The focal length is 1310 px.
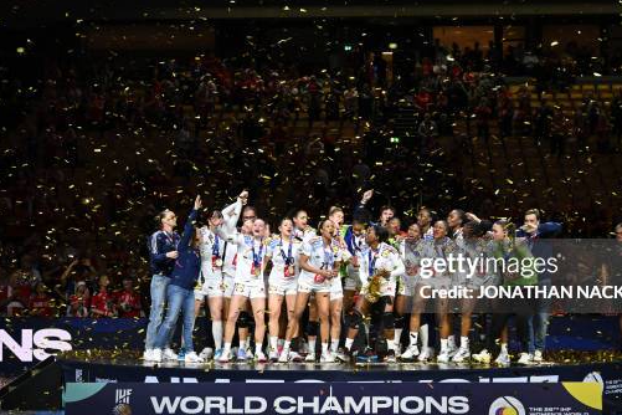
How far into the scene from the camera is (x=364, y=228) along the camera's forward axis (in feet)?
48.5

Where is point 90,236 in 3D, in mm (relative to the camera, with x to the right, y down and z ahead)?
(-3677, 485, 21802)

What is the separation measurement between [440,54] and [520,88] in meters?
2.07

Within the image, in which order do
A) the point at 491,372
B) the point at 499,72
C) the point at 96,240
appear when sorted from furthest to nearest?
the point at 499,72, the point at 96,240, the point at 491,372

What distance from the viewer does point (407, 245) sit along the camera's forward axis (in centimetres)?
1499

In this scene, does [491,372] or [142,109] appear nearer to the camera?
[491,372]

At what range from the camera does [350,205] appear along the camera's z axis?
2137cm

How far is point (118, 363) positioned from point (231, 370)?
4.54ft

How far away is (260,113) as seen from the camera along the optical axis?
2407cm

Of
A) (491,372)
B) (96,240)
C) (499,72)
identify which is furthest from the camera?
(499,72)

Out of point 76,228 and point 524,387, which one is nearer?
point 524,387

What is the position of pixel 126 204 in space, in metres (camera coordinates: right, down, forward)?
(-3.16, -0.05, 22.33)

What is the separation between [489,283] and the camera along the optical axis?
14741mm

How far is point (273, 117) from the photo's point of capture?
78.5ft

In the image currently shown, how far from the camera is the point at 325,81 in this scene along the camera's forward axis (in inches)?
1007

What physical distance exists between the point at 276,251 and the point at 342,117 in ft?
31.5

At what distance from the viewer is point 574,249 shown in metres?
16.6

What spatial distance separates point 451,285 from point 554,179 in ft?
29.4

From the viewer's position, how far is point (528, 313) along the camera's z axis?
14.6 meters

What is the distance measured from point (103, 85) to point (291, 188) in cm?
505

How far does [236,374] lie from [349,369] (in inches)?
47.0

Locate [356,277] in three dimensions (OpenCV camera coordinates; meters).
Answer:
(0.52, 0.80, 14.87)

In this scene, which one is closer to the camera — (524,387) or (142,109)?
(524,387)
